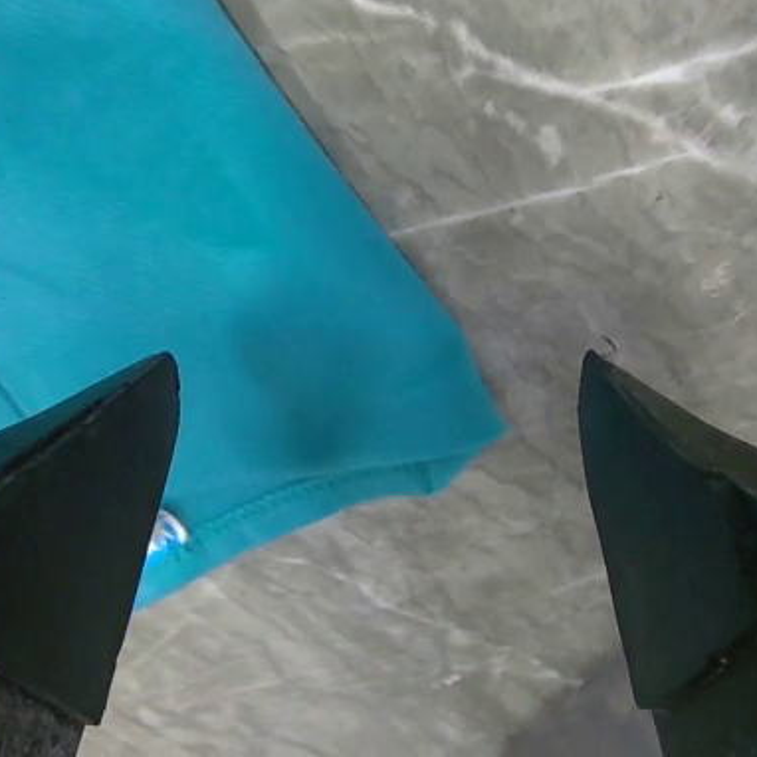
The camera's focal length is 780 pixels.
Looking down the gripper's axis, the fingertips are behind the teal cloth located at <36, 173> by thirty-eight millimetres.
Measured sideways from the fingers, the position of the teal cloth located at <36, 173> is seventy-one millimetres left.
